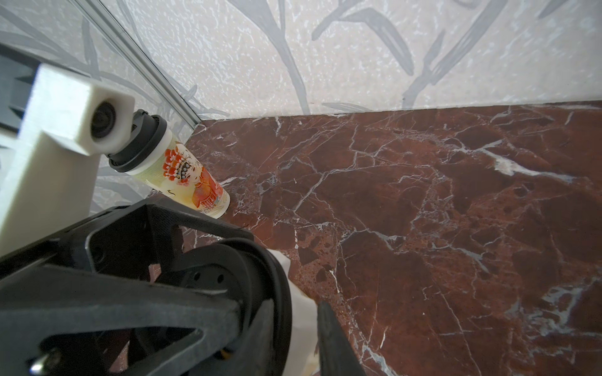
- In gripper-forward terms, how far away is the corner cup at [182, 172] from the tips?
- In the pointing direction, the distance still to close between the jaws and the corner cup at [182, 172] is 22.6cm.
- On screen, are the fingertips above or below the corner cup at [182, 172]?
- The fingertips appear below the corner cup at [182, 172] in the photo.
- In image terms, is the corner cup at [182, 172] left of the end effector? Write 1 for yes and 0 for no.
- 1
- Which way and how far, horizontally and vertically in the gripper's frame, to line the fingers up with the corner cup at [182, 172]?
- To line the gripper up with the corner cup at [182, 172] in its own frame, it should move 16.7cm left and 3.0cm down.
